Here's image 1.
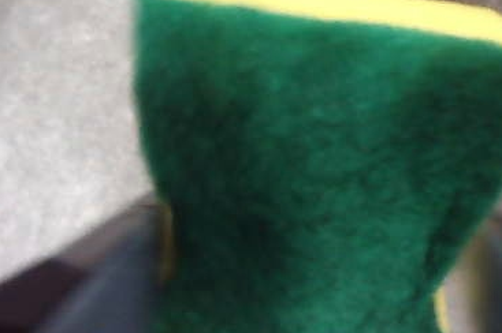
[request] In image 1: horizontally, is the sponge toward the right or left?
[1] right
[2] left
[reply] [1]
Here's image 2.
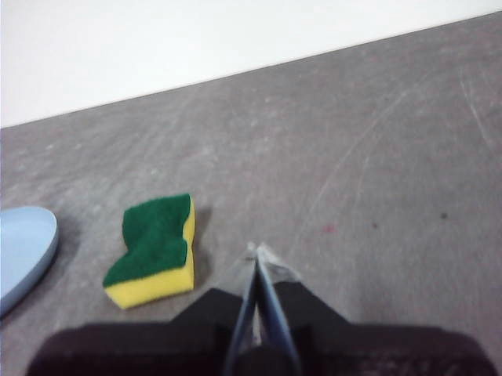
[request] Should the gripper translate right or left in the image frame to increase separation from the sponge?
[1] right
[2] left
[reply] [1]
